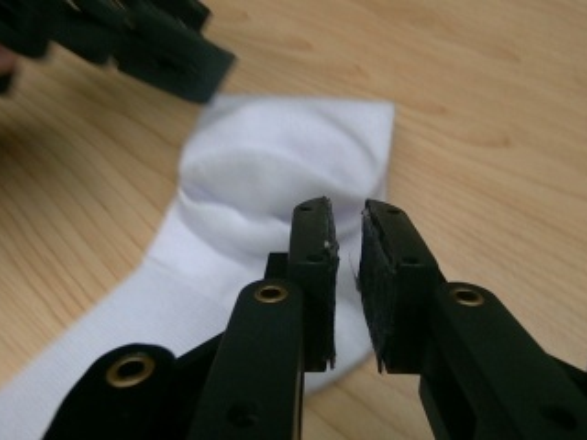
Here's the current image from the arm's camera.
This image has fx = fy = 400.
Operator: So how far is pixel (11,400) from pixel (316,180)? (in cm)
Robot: 12.5 centimeters
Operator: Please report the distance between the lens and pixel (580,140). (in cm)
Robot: 17.4 centimeters
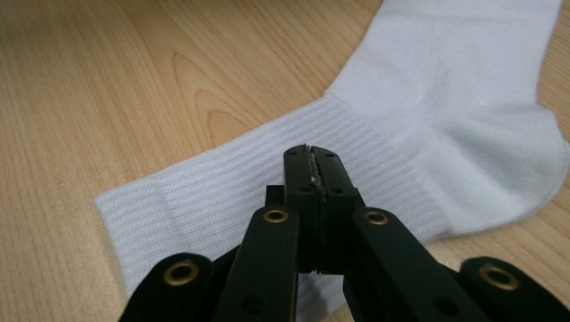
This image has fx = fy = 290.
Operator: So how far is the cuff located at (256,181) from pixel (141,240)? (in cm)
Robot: 4.8 centimeters
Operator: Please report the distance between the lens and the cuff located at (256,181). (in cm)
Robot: 10.1 centimeters
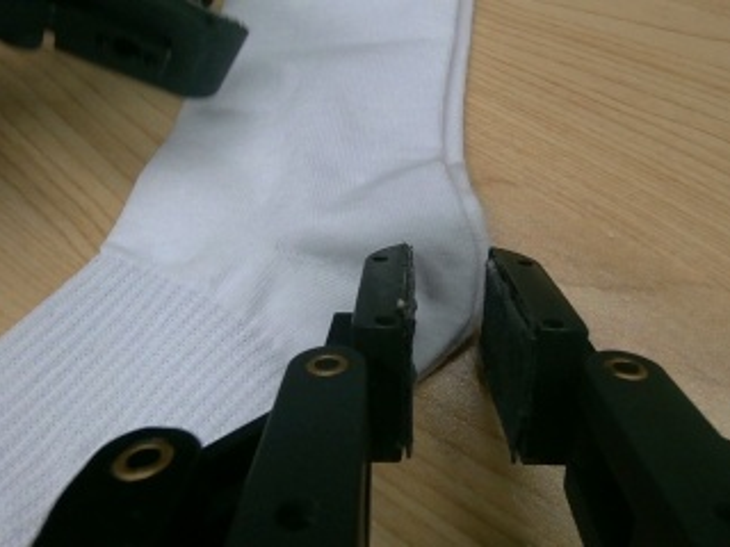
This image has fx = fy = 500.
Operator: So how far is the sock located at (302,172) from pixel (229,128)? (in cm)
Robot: 3.2 centimeters
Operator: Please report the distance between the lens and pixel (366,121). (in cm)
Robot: 14.3 centimeters
